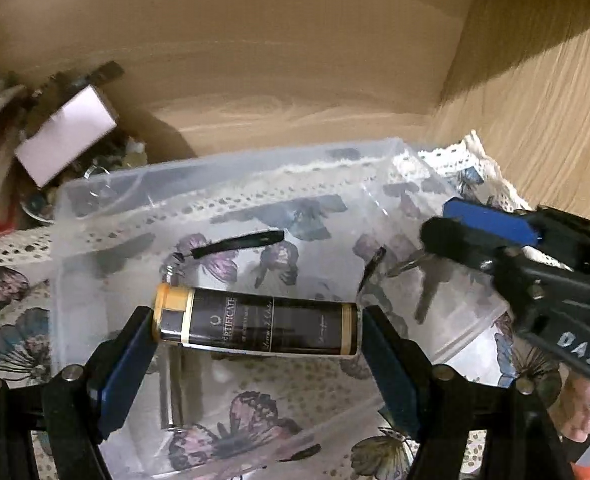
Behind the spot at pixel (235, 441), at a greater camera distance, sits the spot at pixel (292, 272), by 3 in.
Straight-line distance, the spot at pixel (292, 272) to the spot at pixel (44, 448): 8 in.
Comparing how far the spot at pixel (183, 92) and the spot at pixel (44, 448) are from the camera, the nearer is the spot at pixel (44, 448).
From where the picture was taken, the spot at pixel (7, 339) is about 5 in away.
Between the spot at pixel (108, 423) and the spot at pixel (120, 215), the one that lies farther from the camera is the spot at pixel (120, 215).
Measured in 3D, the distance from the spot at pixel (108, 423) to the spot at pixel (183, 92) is 10 in.
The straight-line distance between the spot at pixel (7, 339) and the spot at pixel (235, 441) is 6 in.
